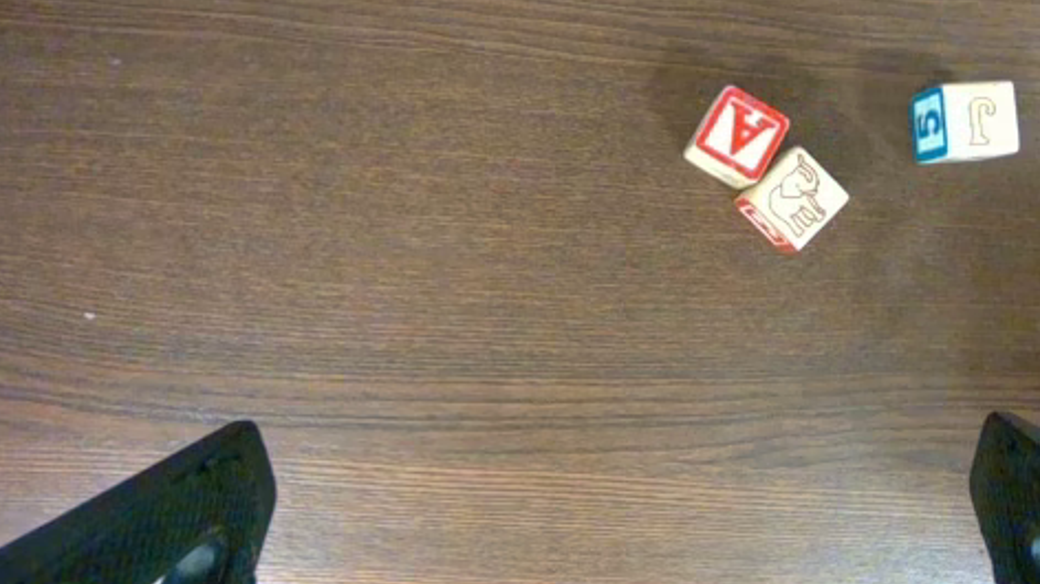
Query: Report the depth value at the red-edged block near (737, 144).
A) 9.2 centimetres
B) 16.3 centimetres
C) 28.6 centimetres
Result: C
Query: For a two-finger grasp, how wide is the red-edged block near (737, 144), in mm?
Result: 31 millimetres
